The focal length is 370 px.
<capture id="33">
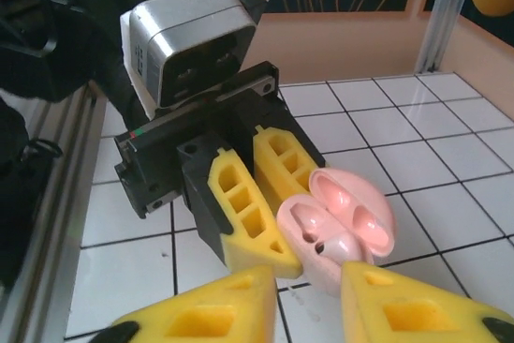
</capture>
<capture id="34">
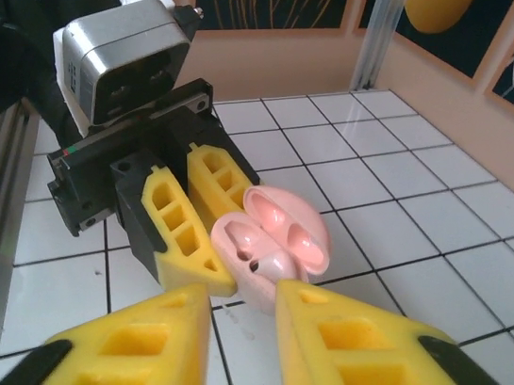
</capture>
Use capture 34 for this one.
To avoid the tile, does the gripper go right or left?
Left.

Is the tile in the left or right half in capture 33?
Right.

